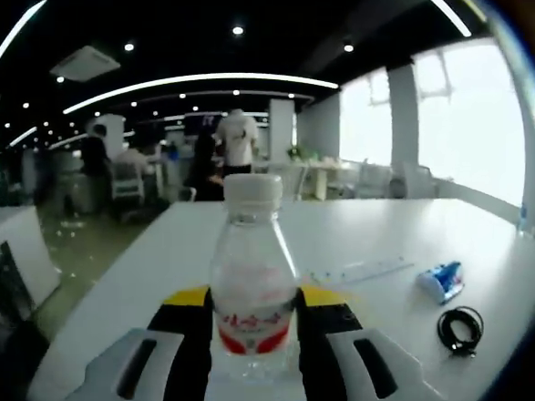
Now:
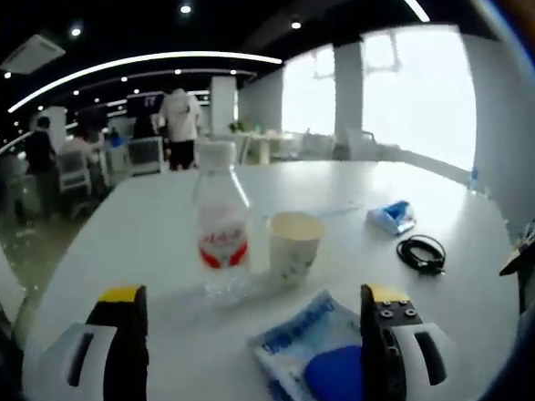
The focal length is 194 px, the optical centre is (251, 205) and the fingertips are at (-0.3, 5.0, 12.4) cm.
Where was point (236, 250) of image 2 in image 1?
[269, 336]
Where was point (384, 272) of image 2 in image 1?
[419, 350]
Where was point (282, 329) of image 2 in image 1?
out of view
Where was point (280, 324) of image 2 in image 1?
out of view
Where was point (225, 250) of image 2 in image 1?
[253, 335]
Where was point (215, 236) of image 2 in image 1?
[239, 319]
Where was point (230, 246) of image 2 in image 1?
[260, 332]
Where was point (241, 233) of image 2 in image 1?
[281, 317]
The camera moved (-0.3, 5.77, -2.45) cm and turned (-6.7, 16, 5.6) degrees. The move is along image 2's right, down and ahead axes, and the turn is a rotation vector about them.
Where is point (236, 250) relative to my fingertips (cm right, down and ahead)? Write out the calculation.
Same point in image 1: (269, 336)
Lens distortion: too large to triangulate
Depth: about 17.1 cm
Right of the camera = (x - centre x) * depth / focal length = (236 - 251) * 17.1 / 194 = -1.3 cm
Down from the camera = (y - centre y) * depth / focal length = (250 - 205) * 17.1 / 194 = 4.0 cm
Offset = (right, down, depth) - fingertips = (-1.3, 4.0, 17.1) - (-0.3, 5.0, 12.4) = (-1.0, -1.0, 4.7) cm
Would the fingertips close on that exact spot? no
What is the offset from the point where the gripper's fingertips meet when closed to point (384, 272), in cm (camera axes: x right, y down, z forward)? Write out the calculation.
Same point in image 1: (419, 350)
Lens distortion: too large to triangulate
Depth: about 23.4 cm
Right of the camera: about 20.4 cm
Down from the camera: about 10.2 cm
Offset = (right, down, depth) - fingertips = (20.4, 10.2, 23.4) - (-0.3, 5.0, 12.4) = (20.7, 5.2, 11.0) cm
Would the fingertips close on that exact spot? no
